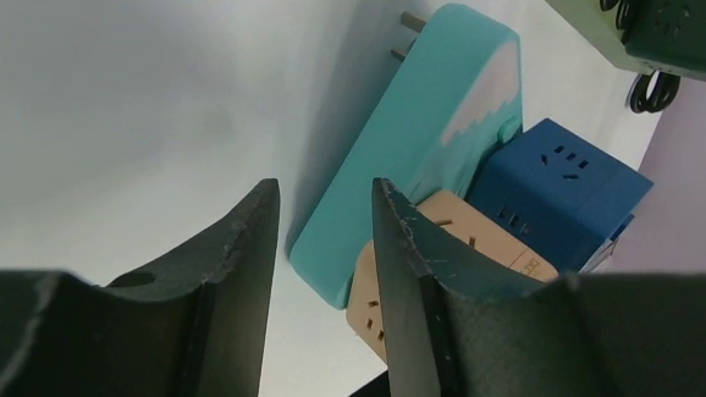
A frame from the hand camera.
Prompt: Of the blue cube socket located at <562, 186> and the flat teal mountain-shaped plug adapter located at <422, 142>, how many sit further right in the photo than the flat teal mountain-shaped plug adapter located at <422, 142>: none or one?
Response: one

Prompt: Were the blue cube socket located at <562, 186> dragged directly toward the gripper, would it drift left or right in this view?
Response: left

